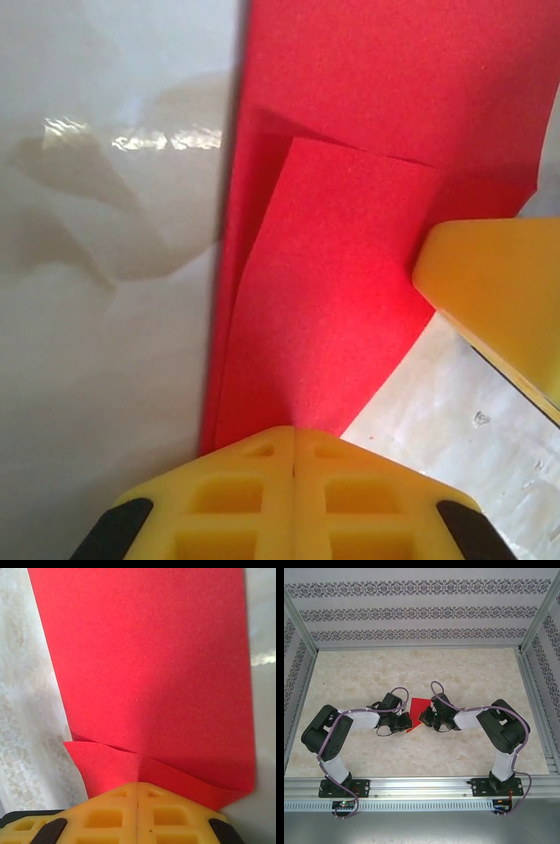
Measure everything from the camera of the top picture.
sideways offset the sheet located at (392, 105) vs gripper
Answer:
1.8 cm to the right.
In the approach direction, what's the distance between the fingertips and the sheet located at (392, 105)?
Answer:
2.2 cm.
